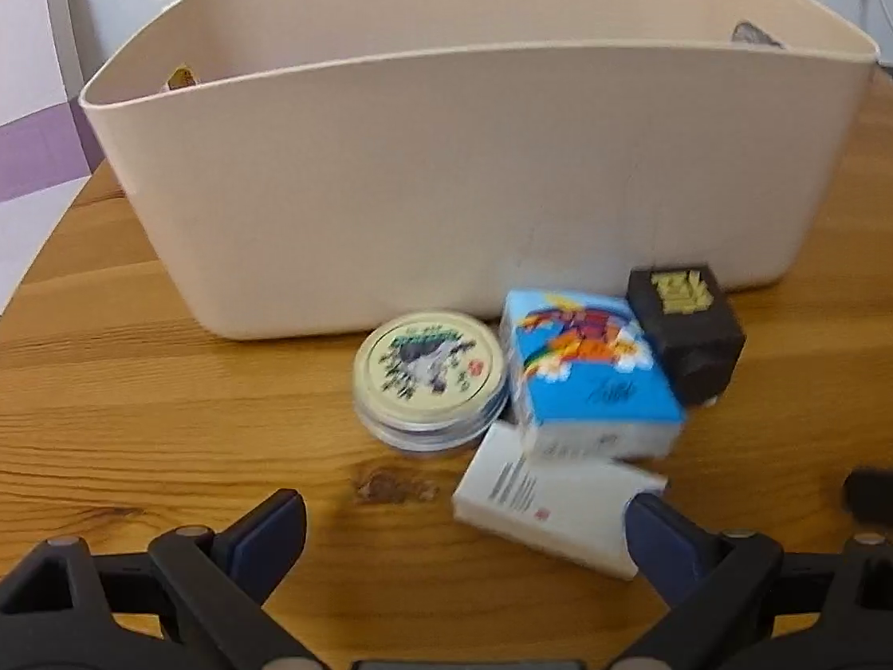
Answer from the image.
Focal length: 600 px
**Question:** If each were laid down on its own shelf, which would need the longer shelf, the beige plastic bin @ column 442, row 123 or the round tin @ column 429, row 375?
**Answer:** the beige plastic bin

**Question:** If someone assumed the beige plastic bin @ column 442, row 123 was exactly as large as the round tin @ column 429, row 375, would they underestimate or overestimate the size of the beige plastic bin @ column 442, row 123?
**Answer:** underestimate

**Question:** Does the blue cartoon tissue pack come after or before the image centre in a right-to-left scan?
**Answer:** before

